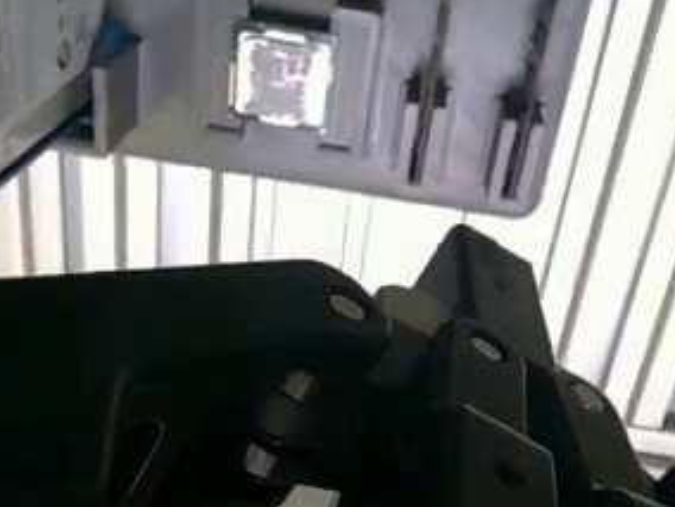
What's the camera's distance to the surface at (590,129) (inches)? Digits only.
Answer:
14.3
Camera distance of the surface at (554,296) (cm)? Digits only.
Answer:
39.8
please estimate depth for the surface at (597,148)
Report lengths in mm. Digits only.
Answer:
366
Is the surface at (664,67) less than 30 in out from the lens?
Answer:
yes
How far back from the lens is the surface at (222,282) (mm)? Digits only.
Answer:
108
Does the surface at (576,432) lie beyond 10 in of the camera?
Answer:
no
